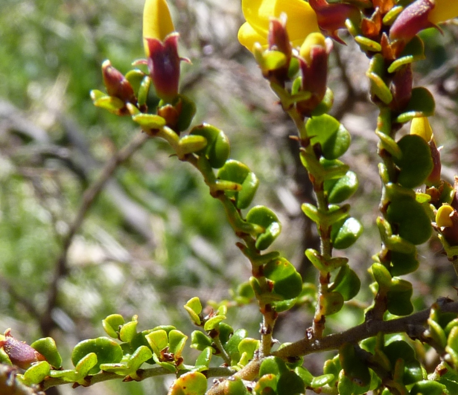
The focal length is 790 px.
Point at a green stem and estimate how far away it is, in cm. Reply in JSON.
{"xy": [321, 227], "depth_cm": 7.2}
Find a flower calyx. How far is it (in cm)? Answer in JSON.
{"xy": [313, 70], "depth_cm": 6.5}
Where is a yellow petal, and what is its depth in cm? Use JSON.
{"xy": [310, 44], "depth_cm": 6.5}
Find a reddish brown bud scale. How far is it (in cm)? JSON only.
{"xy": [117, 83], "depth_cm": 6.9}
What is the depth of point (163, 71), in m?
0.070
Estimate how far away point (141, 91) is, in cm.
7.0
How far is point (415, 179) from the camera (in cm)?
6.8
